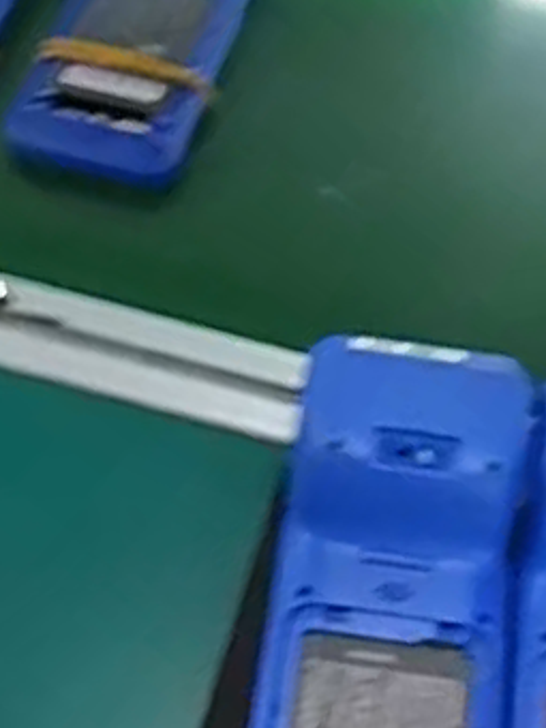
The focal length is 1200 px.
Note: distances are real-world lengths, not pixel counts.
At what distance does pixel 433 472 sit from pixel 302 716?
9.1 centimetres

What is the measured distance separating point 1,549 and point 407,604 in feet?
0.520

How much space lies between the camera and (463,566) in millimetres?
411

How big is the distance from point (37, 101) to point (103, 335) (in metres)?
0.141

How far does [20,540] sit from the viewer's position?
460 millimetres

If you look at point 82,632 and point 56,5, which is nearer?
point 82,632

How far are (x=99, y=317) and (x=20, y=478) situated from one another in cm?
7.2

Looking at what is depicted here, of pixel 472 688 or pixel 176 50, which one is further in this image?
pixel 176 50

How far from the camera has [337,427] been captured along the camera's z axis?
1.361 feet

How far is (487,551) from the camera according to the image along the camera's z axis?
0.410 meters

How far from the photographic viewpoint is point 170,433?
1.544ft

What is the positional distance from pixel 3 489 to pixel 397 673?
6.57 inches

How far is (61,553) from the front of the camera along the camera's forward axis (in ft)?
1.517

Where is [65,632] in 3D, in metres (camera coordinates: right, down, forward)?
(-0.078, 0.102, 0.455)

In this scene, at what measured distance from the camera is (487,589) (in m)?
0.409

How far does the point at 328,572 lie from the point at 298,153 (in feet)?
0.737

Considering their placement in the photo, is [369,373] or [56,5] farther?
[56,5]

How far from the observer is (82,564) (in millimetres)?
463

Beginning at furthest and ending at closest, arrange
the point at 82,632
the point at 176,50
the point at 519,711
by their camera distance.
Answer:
the point at 176,50
the point at 82,632
the point at 519,711

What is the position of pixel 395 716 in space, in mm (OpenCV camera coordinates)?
(39, 114, 386)

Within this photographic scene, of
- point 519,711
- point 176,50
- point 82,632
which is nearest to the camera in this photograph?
point 519,711

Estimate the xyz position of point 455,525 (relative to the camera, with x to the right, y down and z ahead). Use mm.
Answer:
(62, 55, 410)

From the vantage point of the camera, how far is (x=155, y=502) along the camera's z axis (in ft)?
1.538
